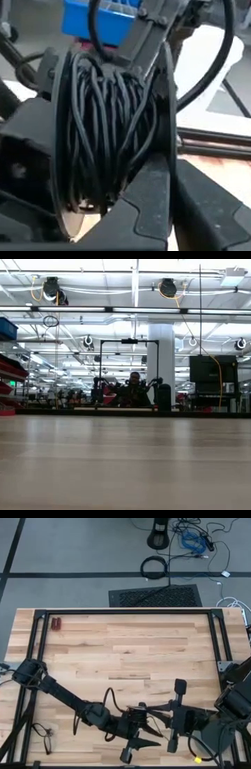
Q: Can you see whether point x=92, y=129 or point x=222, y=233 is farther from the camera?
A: Point x=92, y=129
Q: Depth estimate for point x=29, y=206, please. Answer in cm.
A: Approximately 17.6 cm
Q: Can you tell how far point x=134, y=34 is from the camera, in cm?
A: Approximately 33.9 cm
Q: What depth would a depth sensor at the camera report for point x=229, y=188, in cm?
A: Approximately 72.1 cm
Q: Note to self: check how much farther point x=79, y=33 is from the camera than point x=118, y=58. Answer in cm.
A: Approximately 174.9 cm
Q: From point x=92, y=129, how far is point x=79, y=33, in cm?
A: Approximately 205.6 cm
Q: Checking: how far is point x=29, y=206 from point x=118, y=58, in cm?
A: Approximately 18.6 cm
